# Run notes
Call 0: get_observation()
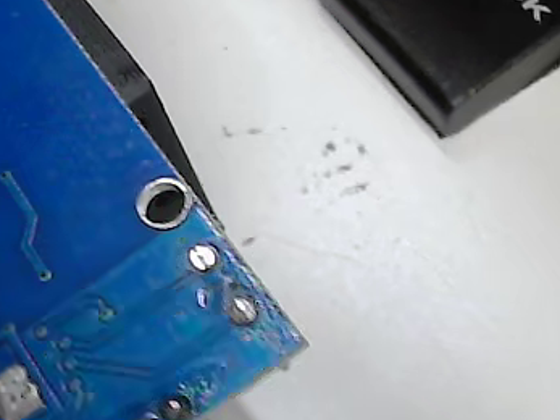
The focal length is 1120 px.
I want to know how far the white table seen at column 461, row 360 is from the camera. About 0.219 metres.
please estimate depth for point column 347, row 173 About 0.237 metres.
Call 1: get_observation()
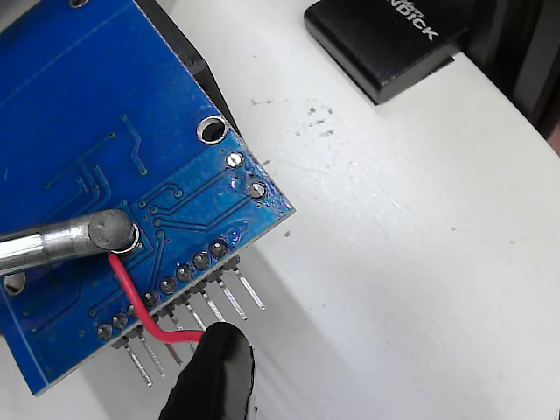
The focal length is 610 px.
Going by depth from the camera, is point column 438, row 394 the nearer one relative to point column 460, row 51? Yes.
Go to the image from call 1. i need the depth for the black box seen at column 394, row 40 About 0.215 metres.
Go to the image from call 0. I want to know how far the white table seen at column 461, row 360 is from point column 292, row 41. About 0.082 metres.
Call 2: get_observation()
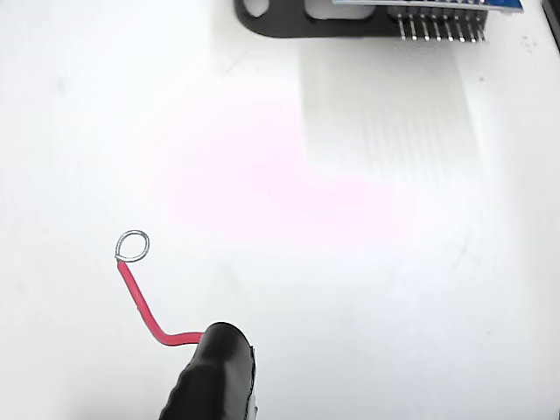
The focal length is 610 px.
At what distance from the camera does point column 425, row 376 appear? About 0.245 metres.
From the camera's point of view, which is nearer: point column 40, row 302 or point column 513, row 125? Point column 40, row 302.
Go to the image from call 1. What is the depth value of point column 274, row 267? About 0.210 metres.
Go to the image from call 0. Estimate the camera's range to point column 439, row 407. About 0.216 metres.
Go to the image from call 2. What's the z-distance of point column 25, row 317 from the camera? About 0.259 metres.
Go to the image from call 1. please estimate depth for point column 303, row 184 About 0.219 metres.
